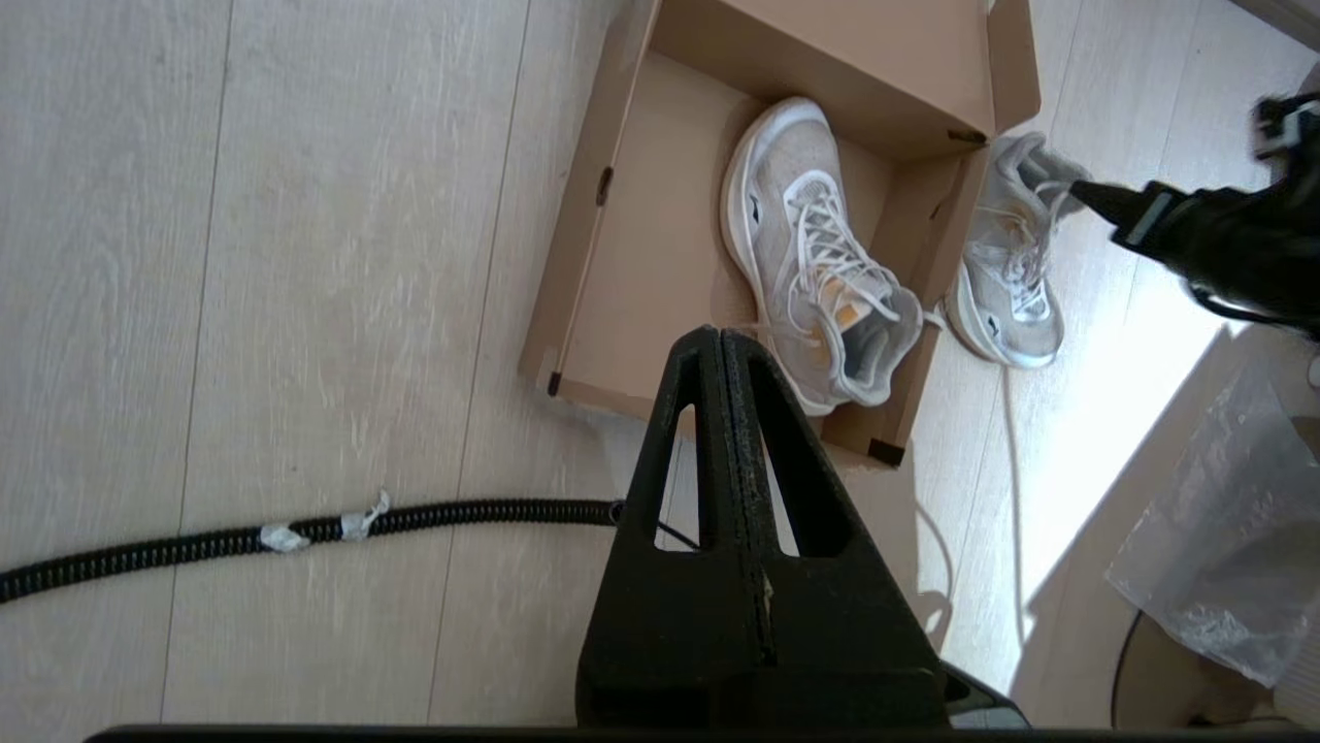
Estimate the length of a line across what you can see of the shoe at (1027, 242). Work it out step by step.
Actual size ≈ 22.6 cm
Edges: (994, 360), (1053, 153)
Apparent size = √((1053 − 994)² + (360 − 153)²) = 215 px
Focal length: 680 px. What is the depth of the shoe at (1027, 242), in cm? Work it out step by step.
Depth = focal length × actual size ÷ apparent size = 680 × 22.6 ÷ 215 = 71.5 cm
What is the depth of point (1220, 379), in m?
0.980
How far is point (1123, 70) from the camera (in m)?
0.814
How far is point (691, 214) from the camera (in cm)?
62.1
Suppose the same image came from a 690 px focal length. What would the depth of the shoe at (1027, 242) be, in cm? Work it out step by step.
Depth = focal length × actual size ÷ apparent size = 690 × 22.6 ÷ 215 = 72.5 cm
